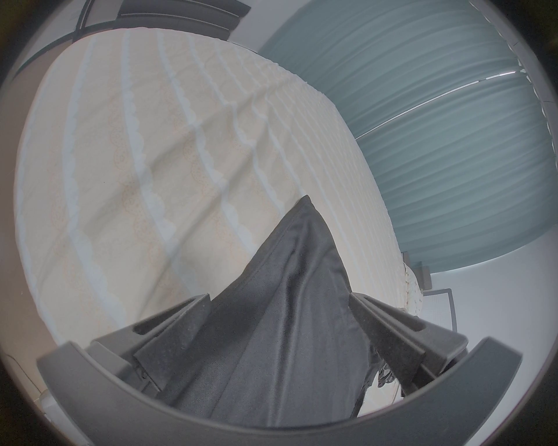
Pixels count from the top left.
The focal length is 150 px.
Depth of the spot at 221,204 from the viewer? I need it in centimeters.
Roughly 16.2 centimeters.
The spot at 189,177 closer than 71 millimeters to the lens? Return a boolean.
False
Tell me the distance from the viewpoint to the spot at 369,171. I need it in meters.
Roughly 0.957 meters.
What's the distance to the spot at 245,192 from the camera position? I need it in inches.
Roughly 7.4 inches.
